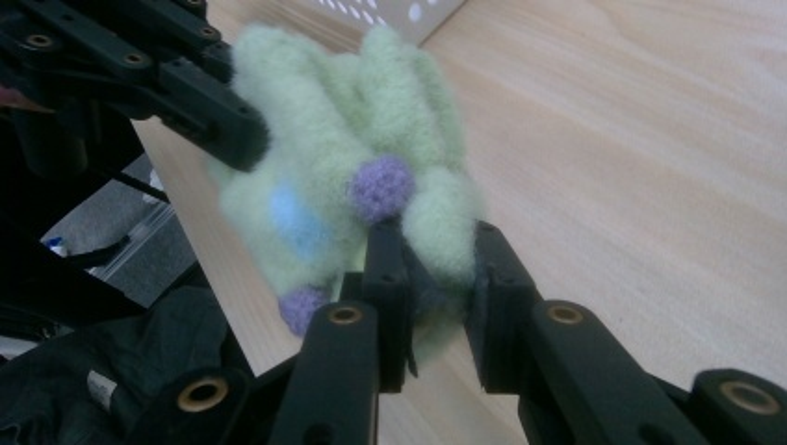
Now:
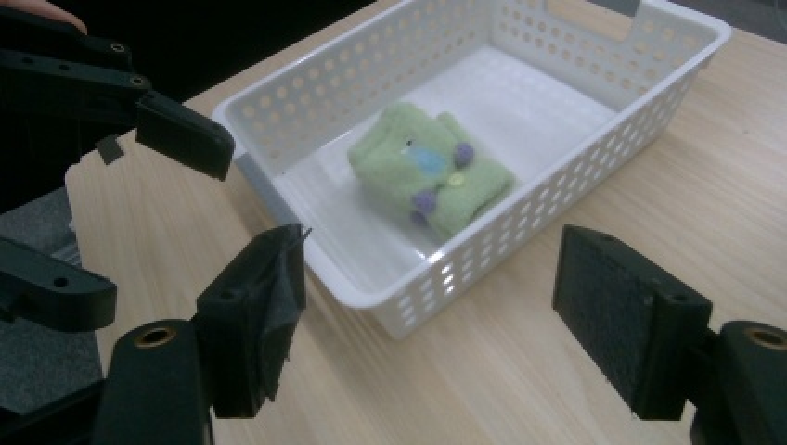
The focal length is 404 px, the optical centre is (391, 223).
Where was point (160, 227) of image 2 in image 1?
hidden
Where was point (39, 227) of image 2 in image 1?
[121, 207]
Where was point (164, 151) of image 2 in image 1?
moved
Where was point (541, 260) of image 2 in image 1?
out of view
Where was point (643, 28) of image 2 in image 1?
out of view
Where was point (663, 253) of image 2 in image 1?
out of view
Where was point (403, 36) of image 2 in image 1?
out of view
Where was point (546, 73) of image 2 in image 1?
out of view
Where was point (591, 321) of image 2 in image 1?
on the gripper
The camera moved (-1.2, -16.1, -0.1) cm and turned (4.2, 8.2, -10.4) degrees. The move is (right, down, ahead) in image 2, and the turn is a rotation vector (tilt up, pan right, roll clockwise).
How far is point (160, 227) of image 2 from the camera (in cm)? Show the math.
Same point in image 1: hidden, so can't triangulate
Estimated depth ~ 34.7 cm
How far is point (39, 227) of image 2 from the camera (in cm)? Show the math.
Same point in image 1: (121, 207)
Lens distortion: small
With the camera's turn undone = (121, 207) rotated by (-4.2, -8.2, 10.4) degrees = (36, 177)
Parallax in y = 177 - 227 = -50 px
Pixels from centre = 177 - 223 = -46 px
Depth = (focal length * move down - pixels from centre * move ahead) / parallax = (404 * (-16.1) - (-46) * (-0.1)) / (-50) = (-6504.4 - 4.6) / (-50) = -6509 / (-50) = 130.2 cm
